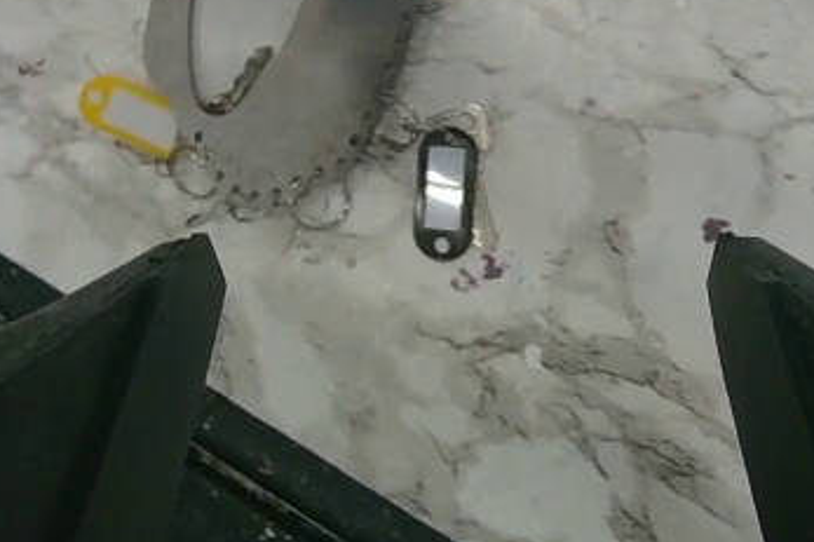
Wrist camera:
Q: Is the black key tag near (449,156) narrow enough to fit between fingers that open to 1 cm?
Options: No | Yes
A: No
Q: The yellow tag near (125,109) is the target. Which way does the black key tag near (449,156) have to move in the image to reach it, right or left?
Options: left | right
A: left
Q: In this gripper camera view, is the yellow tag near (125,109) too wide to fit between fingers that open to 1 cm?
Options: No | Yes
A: Yes
